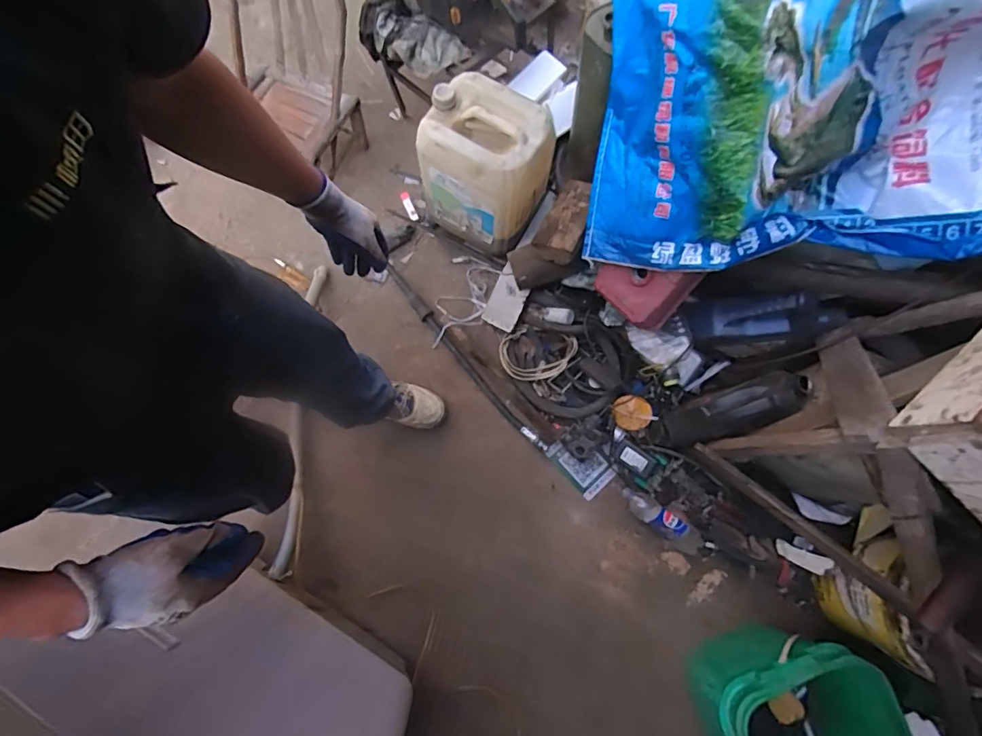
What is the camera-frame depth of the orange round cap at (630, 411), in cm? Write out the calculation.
Edge pixels: (611, 413), (653, 413)
True span across the line of sight: about 10.7 cm
Span in the image = 653 - 611 = 42 px
Focal length: about 510 px
Depth = focal length * true span / span in the image = 510 * 10.7 / 42 = 129.9 cm
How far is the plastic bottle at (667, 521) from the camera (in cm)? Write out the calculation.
Edge pixels: (622, 491), (700, 549)
True span across the line of sight: about 24.2 cm
Span in the image = sqrt((700 - 622)^2 + (549 - 491)^2) = 97 px
Depth = focal length * true span / span in the image = 510 * 24.2 / 97 = 127.2 cm
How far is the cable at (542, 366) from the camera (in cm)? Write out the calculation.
Edge pixels: (498, 353), (577, 353)
True span across the line of sight: about 20.8 cm
Span in the image = 577 - 498 = 79 px
Depth = focal length * true span / span in the image = 510 * 20.8 / 79 = 134.3 cm
